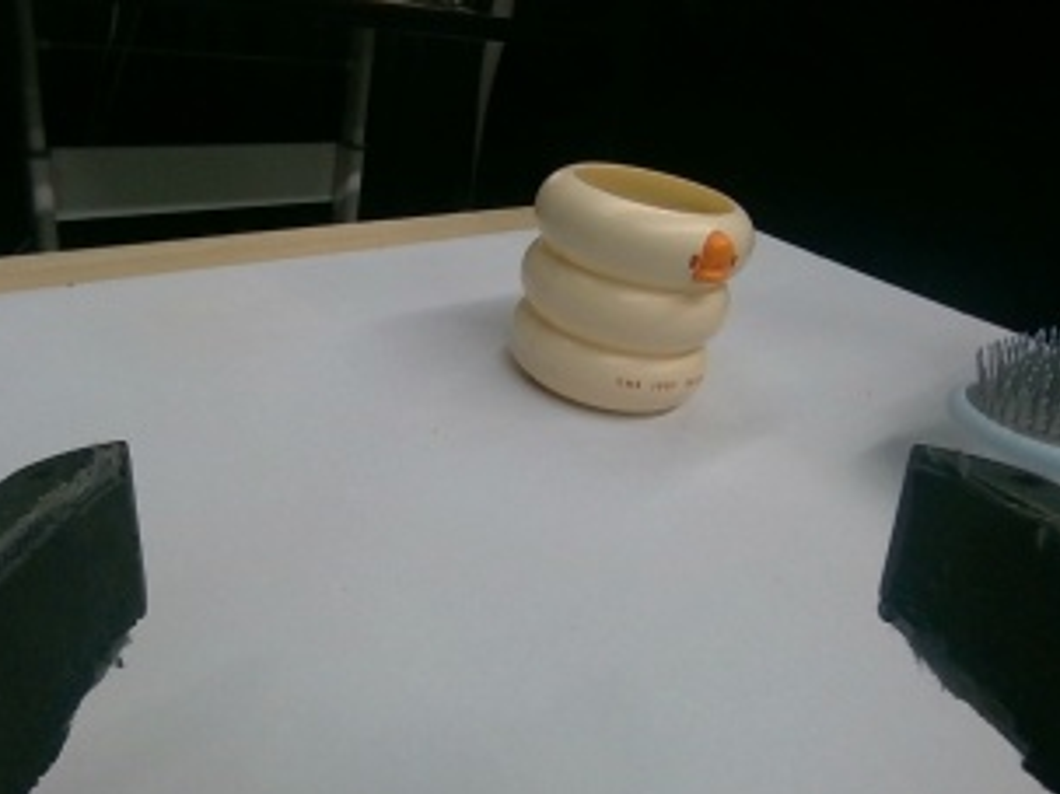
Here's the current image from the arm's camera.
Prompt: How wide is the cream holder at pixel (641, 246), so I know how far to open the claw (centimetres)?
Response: Roughly 9.8 centimetres.

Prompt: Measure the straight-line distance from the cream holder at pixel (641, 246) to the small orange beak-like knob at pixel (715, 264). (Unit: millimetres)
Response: Roughly 32 millimetres.

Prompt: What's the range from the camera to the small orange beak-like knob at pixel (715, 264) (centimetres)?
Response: Roughly 32.4 centimetres.

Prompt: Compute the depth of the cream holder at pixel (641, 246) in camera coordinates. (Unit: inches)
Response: Roughly 12.7 inches.

